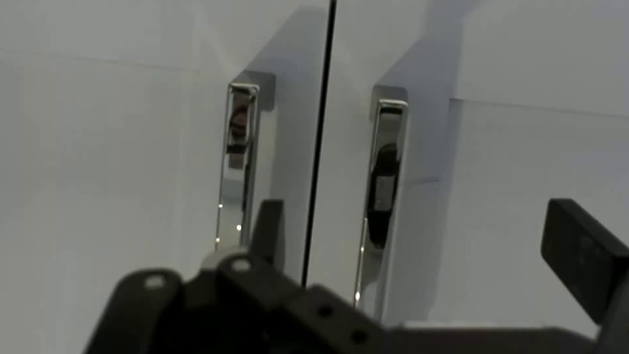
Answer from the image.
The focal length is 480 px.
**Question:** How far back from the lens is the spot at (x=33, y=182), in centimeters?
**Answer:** 23.4 centimeters.

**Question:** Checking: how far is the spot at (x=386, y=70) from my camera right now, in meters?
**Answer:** 0.213 meters.

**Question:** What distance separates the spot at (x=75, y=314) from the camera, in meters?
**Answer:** 0.245 meters.

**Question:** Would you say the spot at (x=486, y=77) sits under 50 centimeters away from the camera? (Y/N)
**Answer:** Y.

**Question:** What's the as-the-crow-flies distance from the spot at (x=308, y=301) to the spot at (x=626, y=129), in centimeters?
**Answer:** 19.2 centimeters.

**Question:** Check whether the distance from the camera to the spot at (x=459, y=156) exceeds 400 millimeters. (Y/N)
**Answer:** N.

